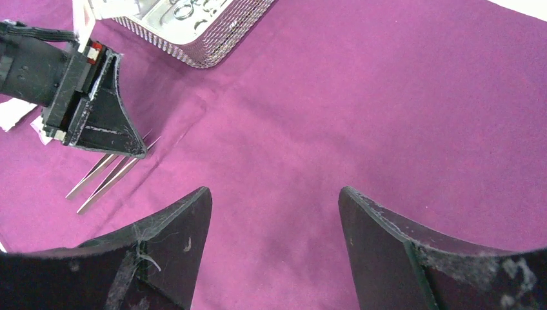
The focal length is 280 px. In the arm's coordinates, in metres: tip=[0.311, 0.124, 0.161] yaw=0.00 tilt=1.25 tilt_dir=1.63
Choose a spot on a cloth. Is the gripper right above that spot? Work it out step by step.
Cloth: pixel (378, 96)
Spot straight below the gripper: (300, 228)
Error right in the image ~ 0.097 m
Error up in the image ~ 0.148 m
Image right, in the arm's axes = (cos(yaw), sin(yaw)) = (cos(0.00), sin(0.00)) = (1.000, 0.000)
Image up, in the arm's axes = (-sin(yaw), cos(yaw)) = (0.000, 1.000)
Move = error right * image right + error up * image up = 0.097 * (1.000, 0.000) + 0.148 * (0.000, 1.000) = (0.097, 0.148) m
Goal = tip + move = (0.311, 0.124) + (0.097, 0.148) = (0.408, 0.272) m
Distance to move = sqrt(0.097**2 + 0.148**2) = 0.177 m
Lined up (within 0.02 m)? 0.177 >= 0.02, so no
